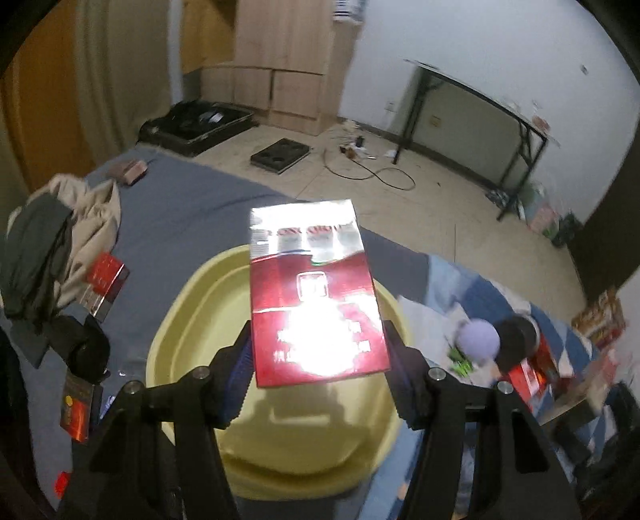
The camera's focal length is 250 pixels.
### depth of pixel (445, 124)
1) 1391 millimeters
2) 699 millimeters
1

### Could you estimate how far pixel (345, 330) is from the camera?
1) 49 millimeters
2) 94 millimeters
2

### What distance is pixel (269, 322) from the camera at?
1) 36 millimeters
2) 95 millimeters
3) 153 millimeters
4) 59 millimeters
2

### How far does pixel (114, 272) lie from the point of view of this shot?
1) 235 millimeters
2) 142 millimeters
1

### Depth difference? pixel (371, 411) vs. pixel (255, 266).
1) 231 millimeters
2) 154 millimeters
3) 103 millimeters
3

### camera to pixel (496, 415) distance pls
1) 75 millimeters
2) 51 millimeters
2

